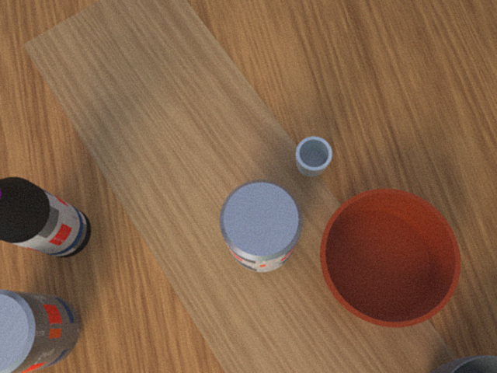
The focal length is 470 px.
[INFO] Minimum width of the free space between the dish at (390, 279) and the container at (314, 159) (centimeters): 4.7 cm
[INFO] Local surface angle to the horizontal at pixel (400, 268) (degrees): 0°
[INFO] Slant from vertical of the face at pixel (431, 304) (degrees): 7°
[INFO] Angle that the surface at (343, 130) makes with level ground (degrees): 0°
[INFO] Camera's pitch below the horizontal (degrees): 74°
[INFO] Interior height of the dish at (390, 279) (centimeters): 5.1 cm
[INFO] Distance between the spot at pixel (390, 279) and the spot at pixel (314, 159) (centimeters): 15.4 cm
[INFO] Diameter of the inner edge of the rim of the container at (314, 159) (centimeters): 3.2 cm
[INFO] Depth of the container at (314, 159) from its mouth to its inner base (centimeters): 2.9 cm
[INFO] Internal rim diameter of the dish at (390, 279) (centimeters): 12.4 cm
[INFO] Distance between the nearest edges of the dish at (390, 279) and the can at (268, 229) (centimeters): 2.3 cm
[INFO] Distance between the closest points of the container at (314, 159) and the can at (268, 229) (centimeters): 4.8 cm
